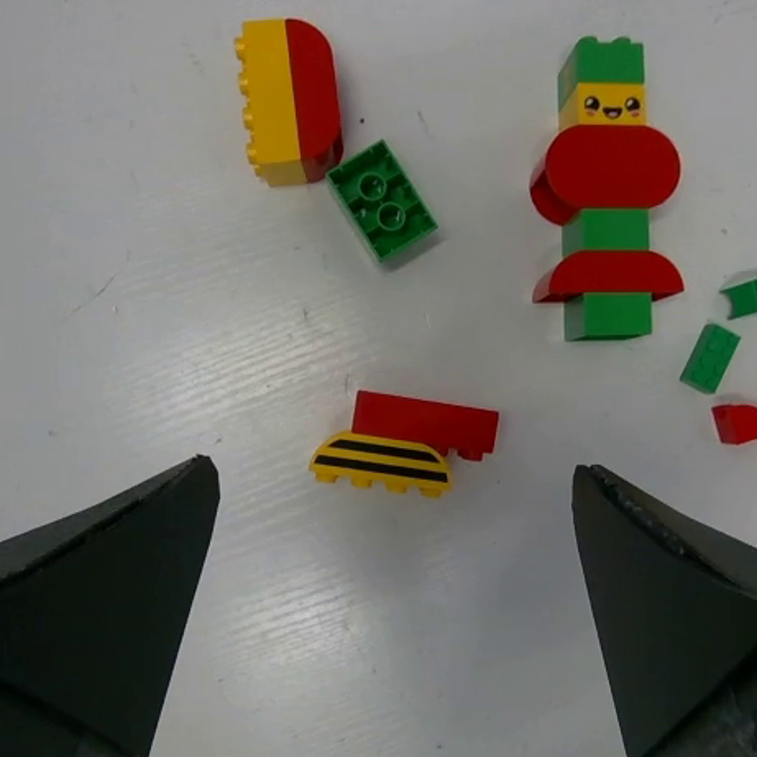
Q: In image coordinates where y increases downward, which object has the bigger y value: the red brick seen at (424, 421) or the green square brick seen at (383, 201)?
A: The red brick
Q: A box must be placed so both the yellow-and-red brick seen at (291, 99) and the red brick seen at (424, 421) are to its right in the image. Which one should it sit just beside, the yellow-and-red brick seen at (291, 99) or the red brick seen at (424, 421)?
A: The yellow-and-red brick
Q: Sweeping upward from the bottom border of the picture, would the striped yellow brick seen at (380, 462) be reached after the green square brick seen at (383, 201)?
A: No
